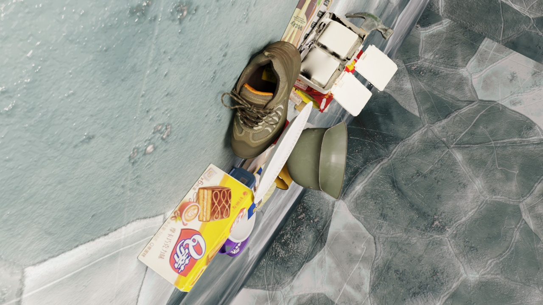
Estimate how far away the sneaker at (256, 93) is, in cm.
68.9
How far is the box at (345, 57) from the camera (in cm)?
77.5
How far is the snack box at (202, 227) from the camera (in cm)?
77.1
